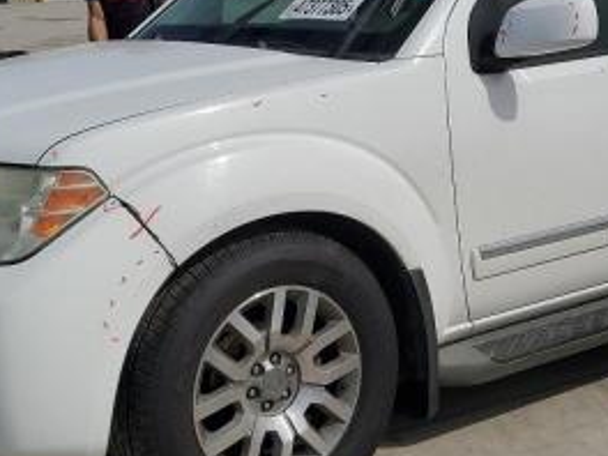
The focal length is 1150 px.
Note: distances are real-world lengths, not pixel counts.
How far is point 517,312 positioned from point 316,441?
2.81 ft

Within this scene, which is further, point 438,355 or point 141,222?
point 438,355

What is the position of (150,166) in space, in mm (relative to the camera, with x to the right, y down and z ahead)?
(-374, -150, 2847)

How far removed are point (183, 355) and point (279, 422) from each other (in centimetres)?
41

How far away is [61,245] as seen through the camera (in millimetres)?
2753

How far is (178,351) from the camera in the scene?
9.39 ft

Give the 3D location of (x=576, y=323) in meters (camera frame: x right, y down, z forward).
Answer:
(0.88, 0.31, 3.67)

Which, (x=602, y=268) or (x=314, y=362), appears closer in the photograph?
(x=314, y=362)

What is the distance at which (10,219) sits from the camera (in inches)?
111

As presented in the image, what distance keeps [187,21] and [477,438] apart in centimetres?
181

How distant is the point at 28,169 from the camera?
281 centimetres

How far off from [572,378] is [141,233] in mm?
2091

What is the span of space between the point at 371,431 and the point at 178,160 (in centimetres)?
99

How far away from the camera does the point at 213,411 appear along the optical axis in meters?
2.99

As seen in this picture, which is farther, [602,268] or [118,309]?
[602,268]

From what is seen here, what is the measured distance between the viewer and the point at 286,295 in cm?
307

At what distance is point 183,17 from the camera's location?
169 inches

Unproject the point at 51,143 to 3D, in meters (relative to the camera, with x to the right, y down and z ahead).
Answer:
(-0.61, -0.20, 2.83)

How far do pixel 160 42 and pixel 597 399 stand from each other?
199 cm

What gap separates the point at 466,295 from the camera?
11.4 feet

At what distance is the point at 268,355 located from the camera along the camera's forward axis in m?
3.07
